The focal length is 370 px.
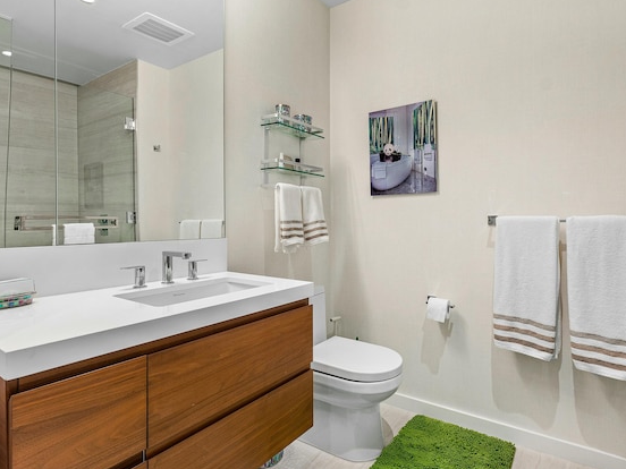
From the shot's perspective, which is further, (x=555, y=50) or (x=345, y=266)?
(x=345, y=266)

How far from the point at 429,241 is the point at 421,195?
0.89ft

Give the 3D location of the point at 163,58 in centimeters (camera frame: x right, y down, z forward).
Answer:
(-64, -75, 160)

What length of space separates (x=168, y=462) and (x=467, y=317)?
62.4 inches

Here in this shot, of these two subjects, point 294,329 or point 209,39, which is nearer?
point 294,329

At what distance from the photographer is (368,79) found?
230 cm

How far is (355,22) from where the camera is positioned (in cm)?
235

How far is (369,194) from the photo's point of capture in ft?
7.59

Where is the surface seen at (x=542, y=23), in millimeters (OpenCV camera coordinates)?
(1100, -1013, 1721)

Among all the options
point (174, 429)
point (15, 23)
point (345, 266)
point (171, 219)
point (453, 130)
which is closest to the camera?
point (174, 429)

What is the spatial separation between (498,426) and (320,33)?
2537 millimetres

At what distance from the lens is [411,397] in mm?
2170

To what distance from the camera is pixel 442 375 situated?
2053mm

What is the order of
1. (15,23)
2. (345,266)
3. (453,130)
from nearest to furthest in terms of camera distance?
(15,23), (453,130), (345,266)

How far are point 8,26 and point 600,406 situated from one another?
2695 millimetres

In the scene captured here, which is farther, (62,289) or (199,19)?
(199,19)

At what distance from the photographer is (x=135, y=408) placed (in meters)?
0.87

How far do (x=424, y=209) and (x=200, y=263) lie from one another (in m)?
1.25

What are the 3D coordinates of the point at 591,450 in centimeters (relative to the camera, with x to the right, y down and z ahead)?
(126, 98, 162)

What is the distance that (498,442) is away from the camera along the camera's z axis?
1814mm

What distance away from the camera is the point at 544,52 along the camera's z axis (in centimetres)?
172

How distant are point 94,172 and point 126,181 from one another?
12 cm

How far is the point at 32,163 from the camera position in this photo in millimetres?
1212
